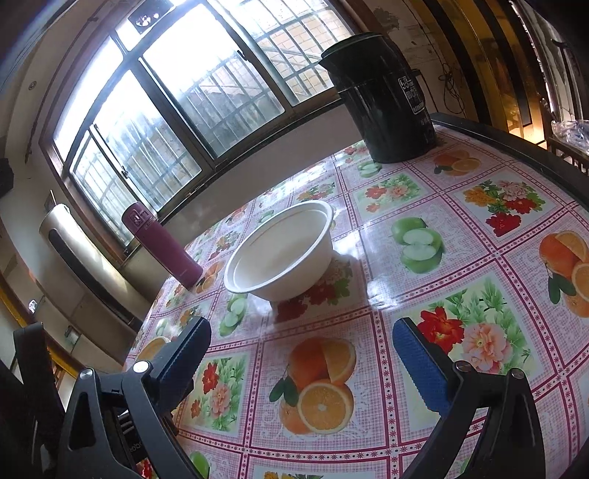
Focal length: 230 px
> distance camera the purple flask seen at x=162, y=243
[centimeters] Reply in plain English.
The camera is 42.4 cm from the purple flask seen at x=162, y=243.
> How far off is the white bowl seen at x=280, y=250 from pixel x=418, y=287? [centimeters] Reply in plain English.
Roughly 19.4 cm in a straight line.
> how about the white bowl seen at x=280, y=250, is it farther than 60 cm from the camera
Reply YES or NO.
NO
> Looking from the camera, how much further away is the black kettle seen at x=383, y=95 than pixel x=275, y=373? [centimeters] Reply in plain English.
9.9 cm.
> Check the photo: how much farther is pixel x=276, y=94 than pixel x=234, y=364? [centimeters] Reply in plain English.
81.2 cm.
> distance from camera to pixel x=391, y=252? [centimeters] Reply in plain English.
It's roughly 22.4 cm from the lens.
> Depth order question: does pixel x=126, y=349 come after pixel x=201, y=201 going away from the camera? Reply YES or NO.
YES
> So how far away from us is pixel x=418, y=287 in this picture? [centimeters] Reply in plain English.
It's about 17.6 cm away.
